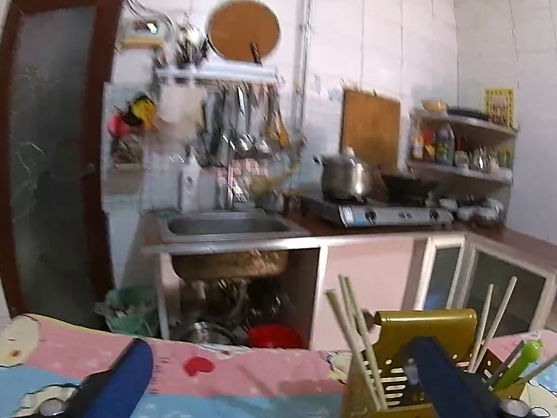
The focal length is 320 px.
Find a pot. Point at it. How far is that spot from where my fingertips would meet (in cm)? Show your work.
Where the fingertips would meet: at (282, 334), depth ~ 13.1 cm
Pot: at (347, 177), depth ~ 131.2 cm
Ahead = object depth - fingertip depth = 131.2 - 13.1 = 118.1 cm
Right of the fingertips ~ 27.4 cm
Down from the fingertips ~ -34.5 cm
Distance = sqrt(ahead**2 + right**2 + down**2) = sqrt(118.1**2 + 27.4**2 + (-34.5)**2) = 126.1 cm
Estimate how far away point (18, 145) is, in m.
1.037
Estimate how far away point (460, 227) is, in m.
1.574
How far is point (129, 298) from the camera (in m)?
1.332
